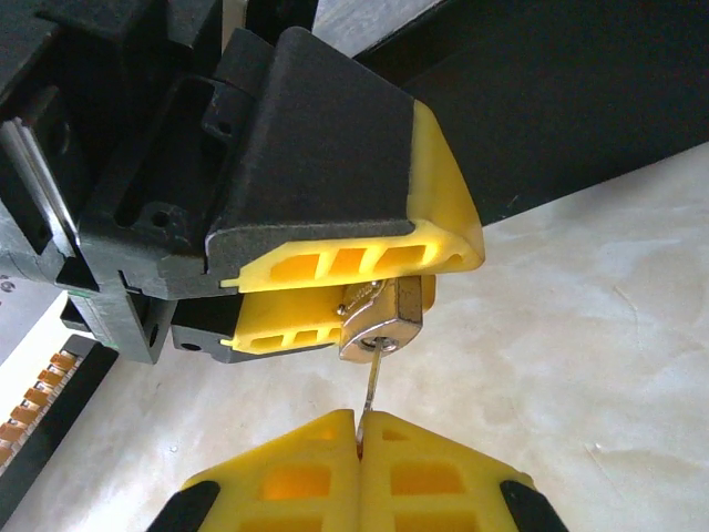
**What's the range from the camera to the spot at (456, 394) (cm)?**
The spot at (456, 394) sits 14.2 cm from the camera.

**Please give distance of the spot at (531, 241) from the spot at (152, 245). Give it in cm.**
A straight line from the spot at (531, 241) to the spot at (152, 245) would be 13.2 cm long.

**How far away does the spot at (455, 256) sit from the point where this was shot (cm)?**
The camera sees the spot at (455, 256) at a depth of 10.3 cm.

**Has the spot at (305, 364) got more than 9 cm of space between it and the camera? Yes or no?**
Yes

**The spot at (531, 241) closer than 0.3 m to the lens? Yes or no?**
Yes

